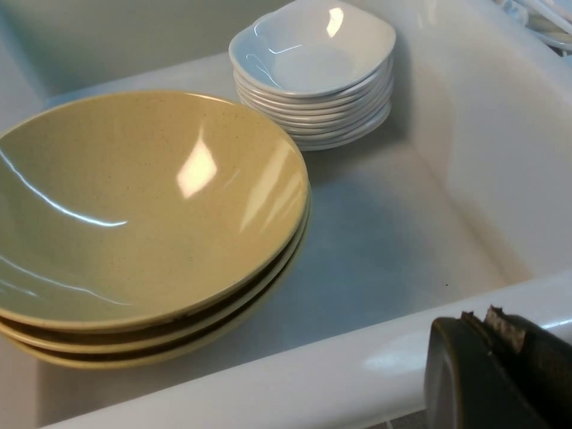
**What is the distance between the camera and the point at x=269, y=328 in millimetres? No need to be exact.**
385 millimetres.

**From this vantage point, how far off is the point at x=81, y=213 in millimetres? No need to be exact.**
395 millimetres.

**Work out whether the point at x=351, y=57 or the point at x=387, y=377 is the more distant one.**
The point at x=351, y=57.

